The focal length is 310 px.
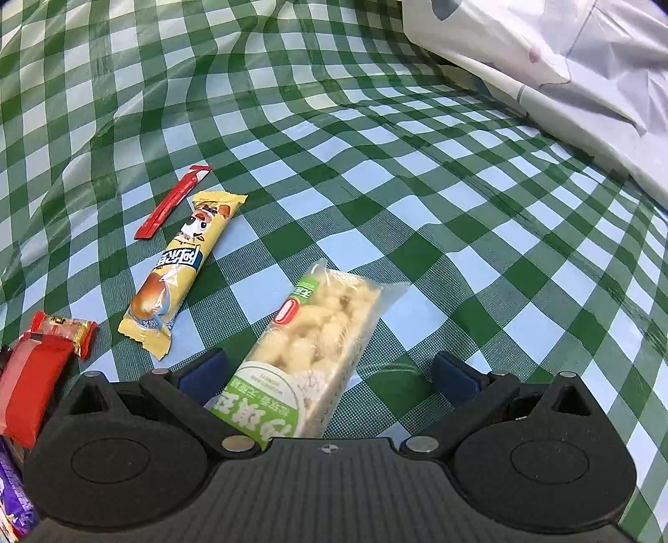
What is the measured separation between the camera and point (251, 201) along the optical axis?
219 millimetres

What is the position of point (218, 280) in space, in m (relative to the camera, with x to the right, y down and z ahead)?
(-0.064, 0.001, 0.171)

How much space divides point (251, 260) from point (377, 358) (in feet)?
0.303

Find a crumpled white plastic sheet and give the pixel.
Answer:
(563,62)

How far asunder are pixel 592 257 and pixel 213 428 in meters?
0.253

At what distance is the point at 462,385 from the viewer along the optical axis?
95 mm

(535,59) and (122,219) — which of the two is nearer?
(122,219)

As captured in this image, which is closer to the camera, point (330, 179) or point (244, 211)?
point (244, 211)

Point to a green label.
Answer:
[317, 342]

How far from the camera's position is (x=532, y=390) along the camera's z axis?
2.95 inches

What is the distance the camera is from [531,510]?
32 millimetres

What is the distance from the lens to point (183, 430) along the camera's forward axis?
0.062m

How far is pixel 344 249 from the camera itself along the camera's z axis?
0.183 meters

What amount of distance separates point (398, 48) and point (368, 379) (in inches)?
20.18

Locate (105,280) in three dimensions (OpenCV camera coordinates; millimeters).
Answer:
(-152, 1, 171)

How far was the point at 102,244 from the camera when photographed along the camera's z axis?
0.637ft

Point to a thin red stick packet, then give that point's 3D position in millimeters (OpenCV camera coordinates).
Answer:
[171, 202], at (-121, -58, 210)

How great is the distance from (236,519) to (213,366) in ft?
0.275

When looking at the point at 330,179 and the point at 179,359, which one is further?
the point at 330,179

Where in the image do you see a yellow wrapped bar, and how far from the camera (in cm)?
[179, 267], 15.4 cm

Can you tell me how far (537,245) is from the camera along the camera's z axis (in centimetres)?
18.2
